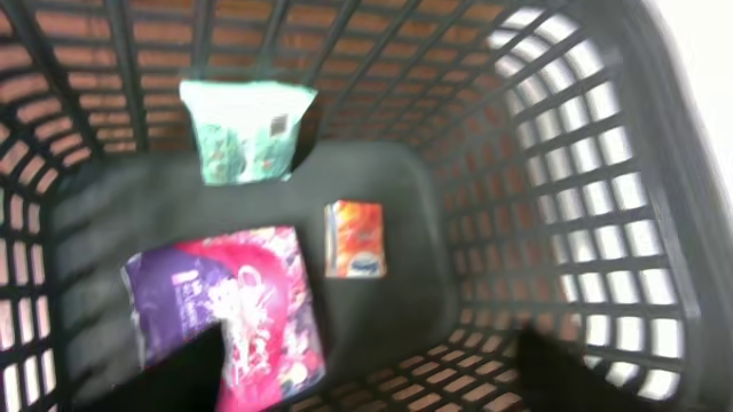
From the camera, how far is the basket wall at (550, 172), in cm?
Around 31.3 centimetres.
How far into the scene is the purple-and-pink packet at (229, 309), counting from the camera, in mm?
263 millimetres, roughly.
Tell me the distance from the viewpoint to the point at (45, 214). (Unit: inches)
Maybe 10.5 inches.
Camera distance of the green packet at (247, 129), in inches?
Maybe 10.2 inches.
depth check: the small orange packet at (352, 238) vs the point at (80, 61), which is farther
Farther: the small orange packet at (352, 238)
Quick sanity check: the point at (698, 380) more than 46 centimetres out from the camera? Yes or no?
No.
